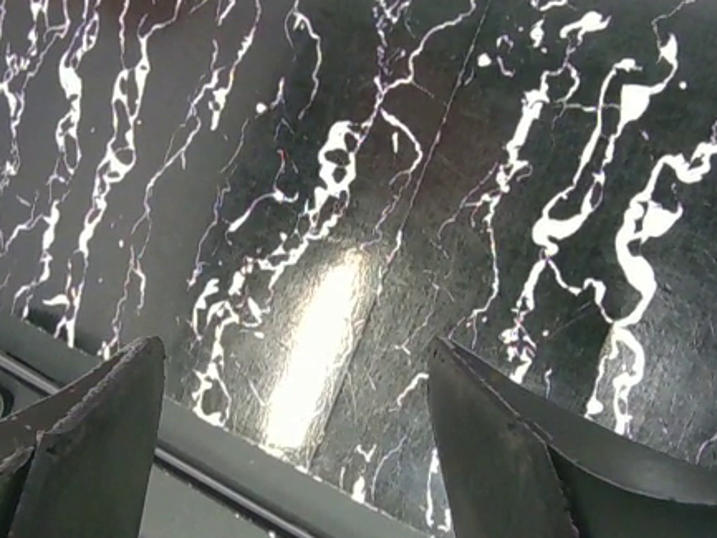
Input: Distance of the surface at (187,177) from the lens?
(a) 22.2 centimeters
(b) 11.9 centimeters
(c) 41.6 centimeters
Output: c
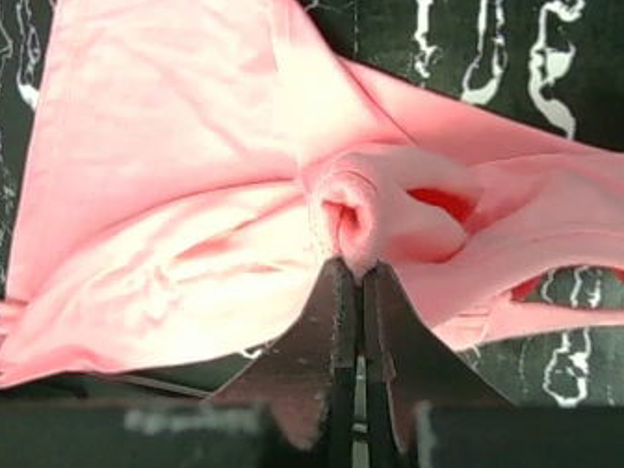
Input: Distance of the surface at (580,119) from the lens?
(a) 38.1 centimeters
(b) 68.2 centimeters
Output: a
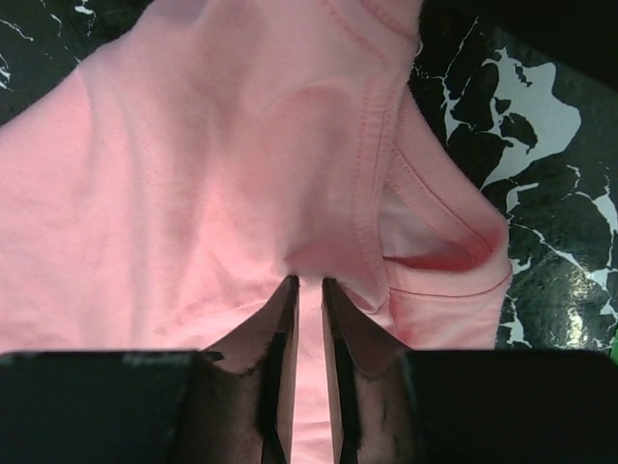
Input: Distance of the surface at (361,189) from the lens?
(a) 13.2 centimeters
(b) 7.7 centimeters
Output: a
